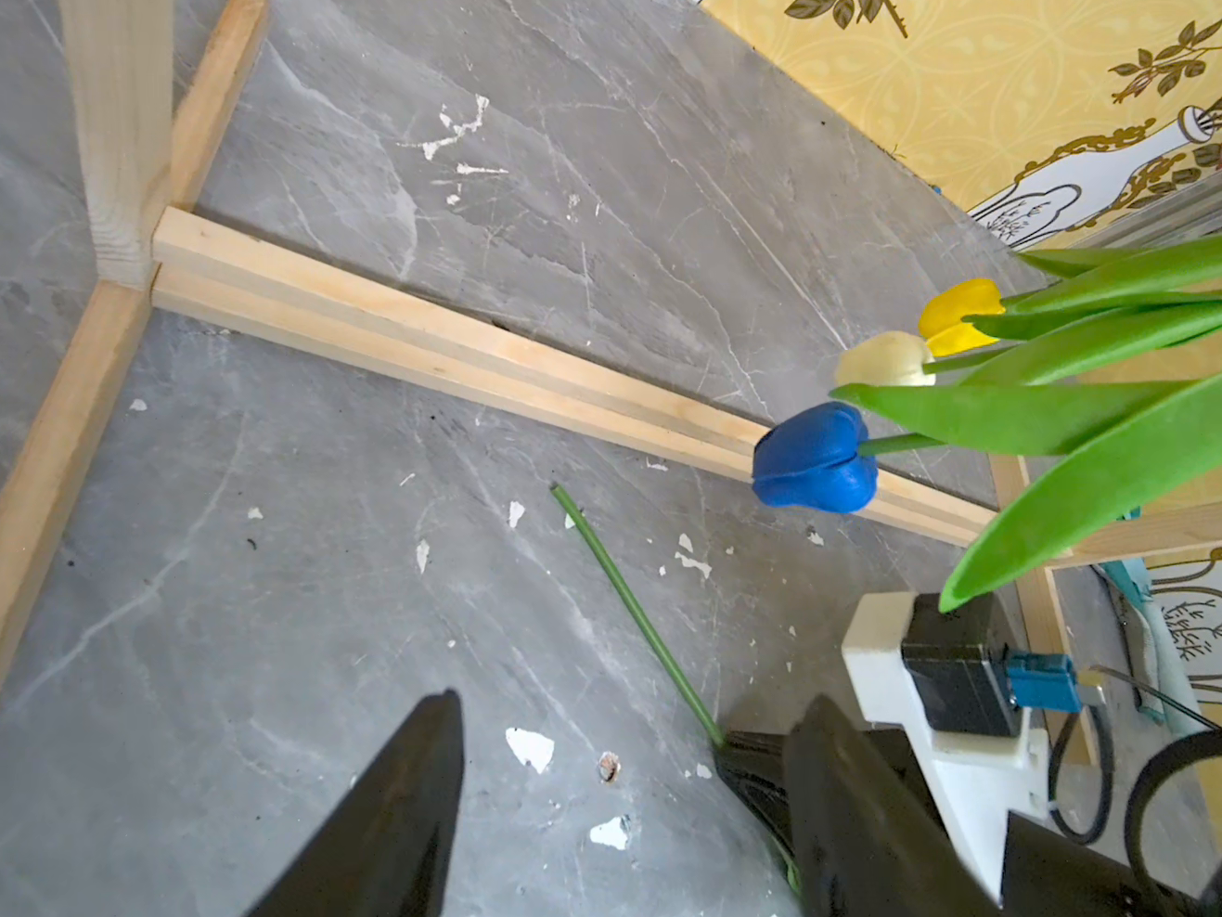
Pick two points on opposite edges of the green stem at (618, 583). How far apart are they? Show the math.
Real span ≈ 13.7 cm
Edges: (555, 484), (723, 746)
Span in the image = √((723 - 555)² + (746 - 484)²) = 311 px
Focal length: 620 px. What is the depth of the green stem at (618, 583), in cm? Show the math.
Depth = focal length · real span / span in the image = 620 · 13.7 / 311 = 27.3 cm
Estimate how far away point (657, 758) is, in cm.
26.8
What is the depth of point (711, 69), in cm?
49.4
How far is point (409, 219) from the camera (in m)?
0.291
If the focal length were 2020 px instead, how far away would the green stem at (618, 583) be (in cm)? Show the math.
Depth = focal length · real span / span in the image = 2020 · 13.7 / 311 = 89.0 cm
